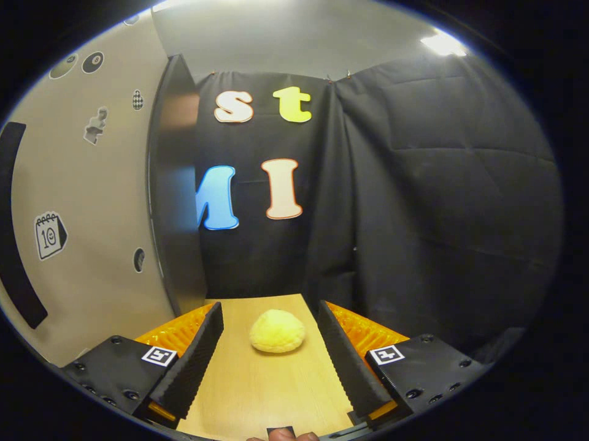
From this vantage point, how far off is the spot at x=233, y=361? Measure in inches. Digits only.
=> 15.5
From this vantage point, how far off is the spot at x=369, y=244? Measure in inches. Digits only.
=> 30.9
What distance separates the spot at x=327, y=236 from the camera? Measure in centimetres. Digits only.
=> 89.7
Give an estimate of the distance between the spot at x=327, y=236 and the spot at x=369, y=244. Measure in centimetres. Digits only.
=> 19.9
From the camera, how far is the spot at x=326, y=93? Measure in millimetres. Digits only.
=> 895
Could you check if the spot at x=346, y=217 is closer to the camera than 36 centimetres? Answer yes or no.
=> No.
